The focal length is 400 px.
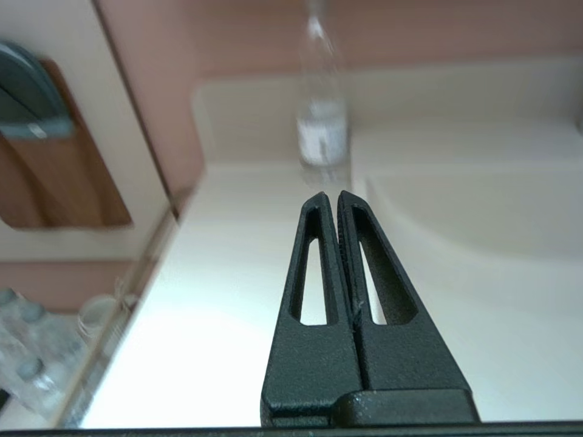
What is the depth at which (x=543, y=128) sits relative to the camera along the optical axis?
20.02 inches

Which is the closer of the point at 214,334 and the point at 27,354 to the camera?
the point at 214,334

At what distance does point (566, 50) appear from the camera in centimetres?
48.1

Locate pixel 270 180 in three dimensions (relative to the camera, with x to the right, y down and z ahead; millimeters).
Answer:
(-32, -58, 612)

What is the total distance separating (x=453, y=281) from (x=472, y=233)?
2.75 inches

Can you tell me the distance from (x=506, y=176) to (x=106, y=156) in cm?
62.8

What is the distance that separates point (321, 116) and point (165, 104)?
0.866 feet

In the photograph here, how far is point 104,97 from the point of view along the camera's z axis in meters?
0.621

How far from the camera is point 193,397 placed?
34.5 cm

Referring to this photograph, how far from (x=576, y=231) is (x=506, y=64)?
0.734 ft

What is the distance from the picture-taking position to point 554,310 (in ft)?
1.341

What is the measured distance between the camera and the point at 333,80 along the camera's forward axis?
501 mm

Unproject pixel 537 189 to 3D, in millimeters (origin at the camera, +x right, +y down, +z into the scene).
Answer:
(283, -33, 445)

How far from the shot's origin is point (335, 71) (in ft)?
1.634

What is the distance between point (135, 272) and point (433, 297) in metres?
0.381

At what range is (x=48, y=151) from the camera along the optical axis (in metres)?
0.674

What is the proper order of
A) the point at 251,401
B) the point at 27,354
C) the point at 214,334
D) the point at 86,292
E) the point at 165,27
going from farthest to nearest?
the point at 86,292
the point at 27,354
the point at 165,27
the point at 214,334
the point at 251,401

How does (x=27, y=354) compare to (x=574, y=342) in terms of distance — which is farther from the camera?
(x=27, y=354)

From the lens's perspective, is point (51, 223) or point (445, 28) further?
point (51, 223)

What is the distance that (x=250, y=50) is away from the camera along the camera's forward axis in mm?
551

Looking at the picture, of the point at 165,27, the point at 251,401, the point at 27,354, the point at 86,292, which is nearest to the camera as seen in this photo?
the point at 251,401

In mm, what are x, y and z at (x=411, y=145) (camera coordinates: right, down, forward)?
(159, -97, 522)

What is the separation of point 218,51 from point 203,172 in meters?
0.210
